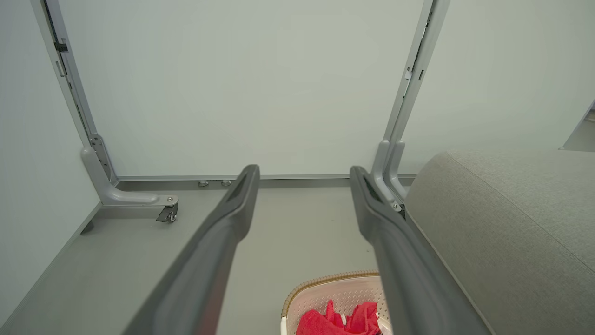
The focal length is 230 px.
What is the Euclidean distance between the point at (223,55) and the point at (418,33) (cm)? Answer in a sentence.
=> A straight line from the point at (223,55) to the point at (418,33) would be 58.9 centimeters long.
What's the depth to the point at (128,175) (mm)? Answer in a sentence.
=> The z-distance from the camera to the point at (128,175) is 769 millimeters.
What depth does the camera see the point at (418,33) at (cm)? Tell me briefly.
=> The point at (418,33) is at a depth of 69.1 centimeters.
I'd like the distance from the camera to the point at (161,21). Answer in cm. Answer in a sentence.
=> Relative to the camera, the point at (161,21) sits at a depth of 56.4 centimeters.
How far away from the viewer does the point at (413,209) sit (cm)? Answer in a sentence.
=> The distance from the camera to the point at (413,209) is 68.5 centimeters.
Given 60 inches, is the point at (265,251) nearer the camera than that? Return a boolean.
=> True
